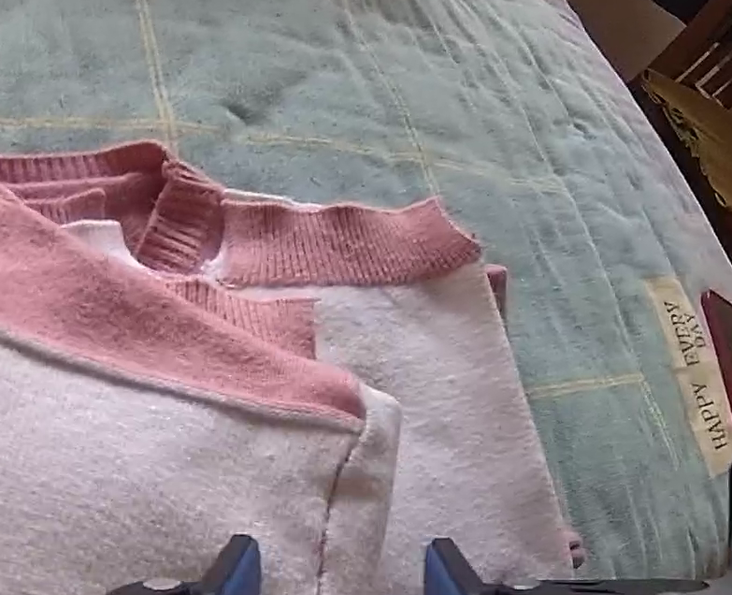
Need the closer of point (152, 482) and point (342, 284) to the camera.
point (152, 482)
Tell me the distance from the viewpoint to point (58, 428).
~179 mm
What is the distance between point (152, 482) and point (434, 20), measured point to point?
~476 mm
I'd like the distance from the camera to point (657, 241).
~572 mm
